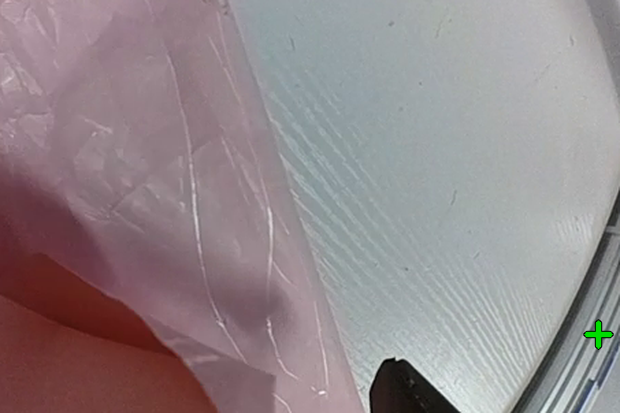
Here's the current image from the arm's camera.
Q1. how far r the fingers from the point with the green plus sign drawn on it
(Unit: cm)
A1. roughly 29.0 cm

